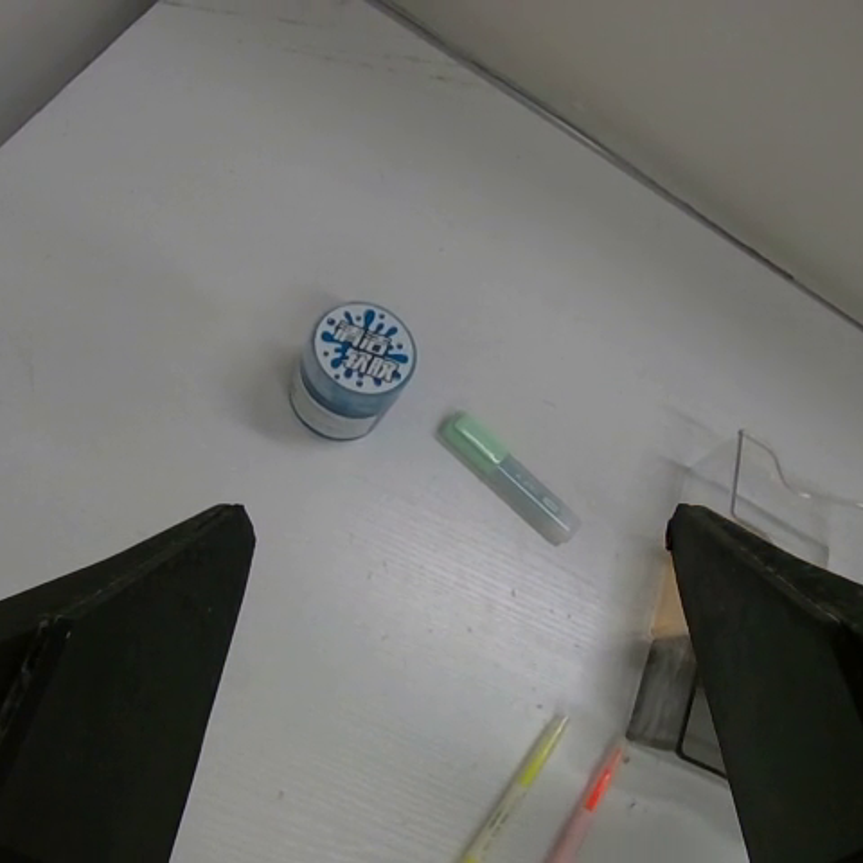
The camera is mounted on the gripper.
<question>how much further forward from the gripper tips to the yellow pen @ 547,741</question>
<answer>I'd say 5.0 centimetres.</answer>
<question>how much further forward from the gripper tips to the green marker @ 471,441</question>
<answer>I'd say 22.1 centimetres.</answer>
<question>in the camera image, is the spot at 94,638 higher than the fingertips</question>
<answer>No.</answer>
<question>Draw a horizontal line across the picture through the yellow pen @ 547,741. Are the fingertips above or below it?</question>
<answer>In the picture, the fingertips are above the yellow pen @ 547,741.</answer>
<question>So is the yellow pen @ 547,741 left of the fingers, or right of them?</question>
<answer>Right, that's it.</answer>
